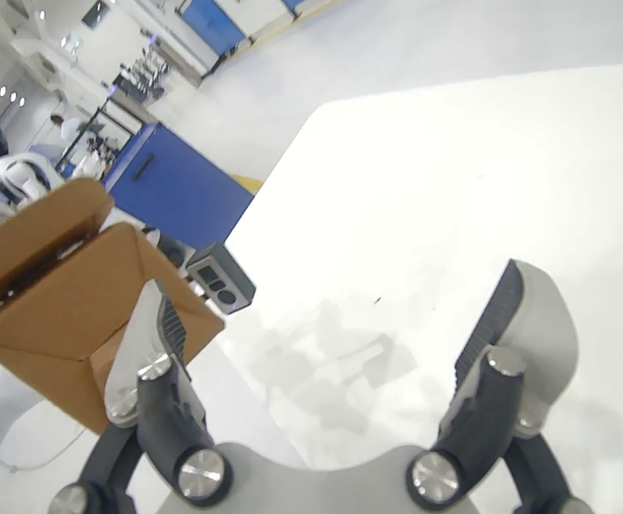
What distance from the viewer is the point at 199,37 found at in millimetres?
5159

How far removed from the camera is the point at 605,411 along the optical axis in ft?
0.75

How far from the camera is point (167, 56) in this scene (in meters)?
5.06

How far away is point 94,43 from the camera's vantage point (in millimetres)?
4978

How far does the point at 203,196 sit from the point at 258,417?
1024mm

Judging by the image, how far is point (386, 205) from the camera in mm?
484

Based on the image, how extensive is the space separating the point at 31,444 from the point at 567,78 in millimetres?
3931

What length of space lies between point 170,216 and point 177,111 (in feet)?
15.55

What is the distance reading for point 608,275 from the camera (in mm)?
269

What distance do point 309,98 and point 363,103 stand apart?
2085 mm

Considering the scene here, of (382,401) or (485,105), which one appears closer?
(382,401)

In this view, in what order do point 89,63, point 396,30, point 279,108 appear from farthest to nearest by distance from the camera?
1. point 89,63
2. point 279,108
3. point 396,30

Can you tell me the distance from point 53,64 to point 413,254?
23.064ft

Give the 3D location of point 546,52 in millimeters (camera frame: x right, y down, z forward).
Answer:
(1013, -880, 1280)

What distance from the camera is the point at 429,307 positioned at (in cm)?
36.2

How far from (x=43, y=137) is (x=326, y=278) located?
21.745ft

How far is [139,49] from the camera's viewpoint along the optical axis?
206.18 inches

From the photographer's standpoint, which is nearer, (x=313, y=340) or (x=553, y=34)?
(x=313, y=340)

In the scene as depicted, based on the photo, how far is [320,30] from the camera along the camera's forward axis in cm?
324.1

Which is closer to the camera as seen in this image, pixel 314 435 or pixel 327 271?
pixel 314 435

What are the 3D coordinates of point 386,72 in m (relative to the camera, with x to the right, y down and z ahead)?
(0.501, -1.185, 1.992)

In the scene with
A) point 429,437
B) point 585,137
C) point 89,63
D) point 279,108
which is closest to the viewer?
point 429,437

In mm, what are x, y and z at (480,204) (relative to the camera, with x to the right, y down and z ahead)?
(215, -66, 386)
